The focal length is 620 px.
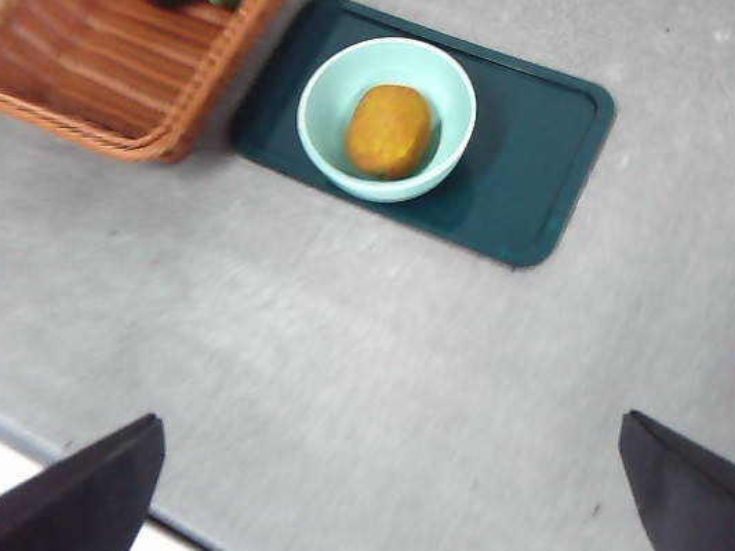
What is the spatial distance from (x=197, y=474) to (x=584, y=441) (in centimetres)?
24.9

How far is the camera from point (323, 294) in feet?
1.46

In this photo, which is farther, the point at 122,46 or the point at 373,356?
the point at 122,46

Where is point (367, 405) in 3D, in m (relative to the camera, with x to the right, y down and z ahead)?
(0.000, 0.087, 0.413)

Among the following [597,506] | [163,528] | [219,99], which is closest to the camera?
[597,506]

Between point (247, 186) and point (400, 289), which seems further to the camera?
point (247, 186)

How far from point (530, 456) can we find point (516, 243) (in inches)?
5.73

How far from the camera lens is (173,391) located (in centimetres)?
43.1

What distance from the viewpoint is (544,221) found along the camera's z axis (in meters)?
0.44

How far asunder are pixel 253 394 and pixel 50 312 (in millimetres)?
167

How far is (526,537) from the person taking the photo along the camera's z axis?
0.37 meters

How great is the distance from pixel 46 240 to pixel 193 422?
18.9cm

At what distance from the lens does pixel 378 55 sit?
0.45 meters

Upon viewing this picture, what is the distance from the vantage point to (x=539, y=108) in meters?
0.47

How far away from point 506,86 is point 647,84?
0.11m

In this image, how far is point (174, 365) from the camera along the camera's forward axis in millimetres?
438

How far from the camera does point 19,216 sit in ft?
1.62

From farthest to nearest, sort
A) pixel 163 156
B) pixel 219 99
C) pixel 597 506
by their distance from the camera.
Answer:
pixel 219 99 > pixel 163 156 > pixel 597 506

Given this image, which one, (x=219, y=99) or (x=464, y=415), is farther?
(x=219, y=99)

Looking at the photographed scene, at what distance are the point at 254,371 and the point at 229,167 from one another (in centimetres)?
16.4

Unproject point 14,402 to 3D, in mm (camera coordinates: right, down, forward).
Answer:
(-244, 89, 442)

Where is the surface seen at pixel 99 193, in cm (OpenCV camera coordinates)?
(-20.7, -6.3, 49.3)

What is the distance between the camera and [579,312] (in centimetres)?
41.8
